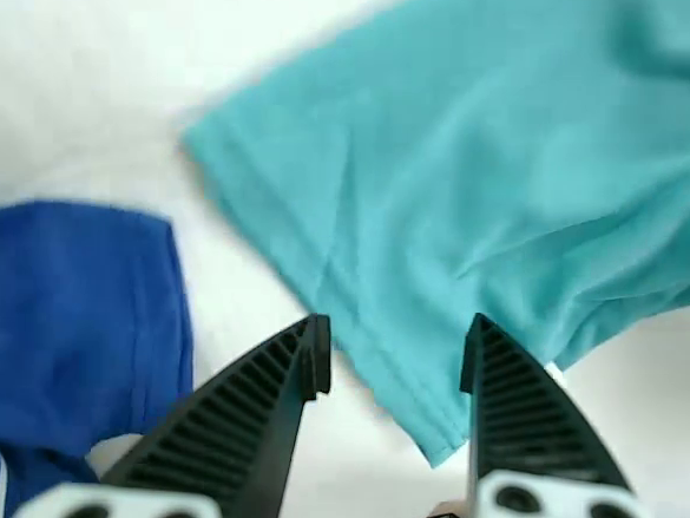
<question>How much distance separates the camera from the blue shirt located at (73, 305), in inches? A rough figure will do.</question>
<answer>8 inches.</answer>
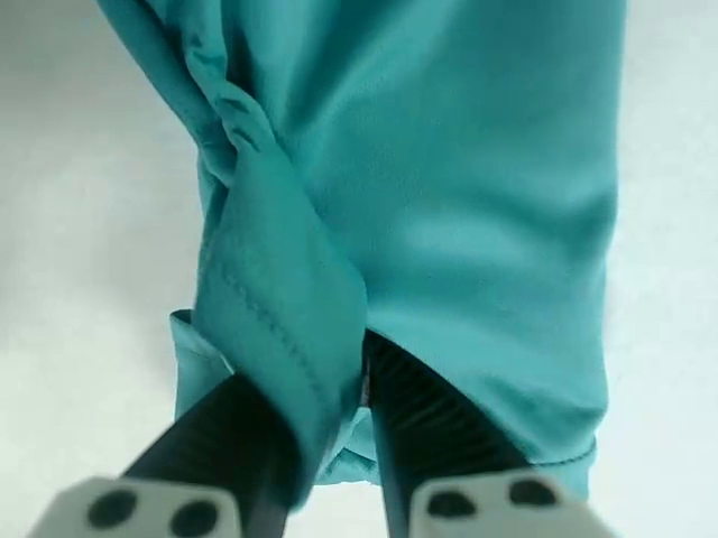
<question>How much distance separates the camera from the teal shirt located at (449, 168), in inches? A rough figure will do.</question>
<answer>6 inches.</answer>
